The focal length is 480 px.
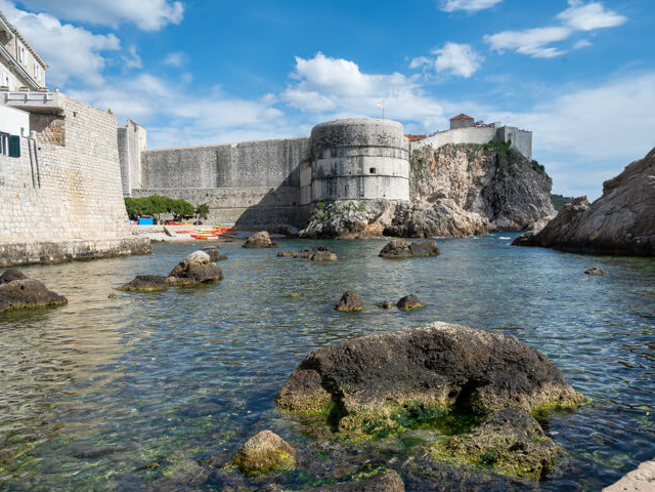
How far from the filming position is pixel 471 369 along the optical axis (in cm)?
432

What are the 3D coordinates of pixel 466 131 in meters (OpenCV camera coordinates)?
(17.81, -14.65, 60.98)

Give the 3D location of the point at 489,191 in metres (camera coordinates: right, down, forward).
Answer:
(20.72, -7.00, 60.54)

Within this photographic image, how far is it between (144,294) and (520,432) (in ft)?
31.1

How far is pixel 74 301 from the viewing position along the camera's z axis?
9.98 metres

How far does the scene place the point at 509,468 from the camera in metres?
3.16

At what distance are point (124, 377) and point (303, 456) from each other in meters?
2.71

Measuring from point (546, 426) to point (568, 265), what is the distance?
1409 cm

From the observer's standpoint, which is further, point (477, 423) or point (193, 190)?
point (193, 190)

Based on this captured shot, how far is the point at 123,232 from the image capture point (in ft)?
81.9

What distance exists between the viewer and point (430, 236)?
135 feet

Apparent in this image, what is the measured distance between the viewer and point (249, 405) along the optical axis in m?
4.44

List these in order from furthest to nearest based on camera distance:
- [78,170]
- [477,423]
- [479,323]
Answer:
[78,170], [479,323], [477,423]

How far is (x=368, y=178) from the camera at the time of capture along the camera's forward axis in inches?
1751

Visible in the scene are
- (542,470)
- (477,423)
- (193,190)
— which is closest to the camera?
(542,470)

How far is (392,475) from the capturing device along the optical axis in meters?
2.94

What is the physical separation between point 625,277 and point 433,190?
4618 centimetres

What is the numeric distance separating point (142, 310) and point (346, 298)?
3.84 metres

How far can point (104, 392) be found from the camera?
4832mm

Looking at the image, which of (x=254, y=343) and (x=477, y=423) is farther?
(x=254, y=343)

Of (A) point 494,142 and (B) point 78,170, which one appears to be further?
(A) point 494,142

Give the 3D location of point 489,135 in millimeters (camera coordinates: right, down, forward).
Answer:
(21069, -14288, 61561)

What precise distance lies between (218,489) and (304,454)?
69 centimetres
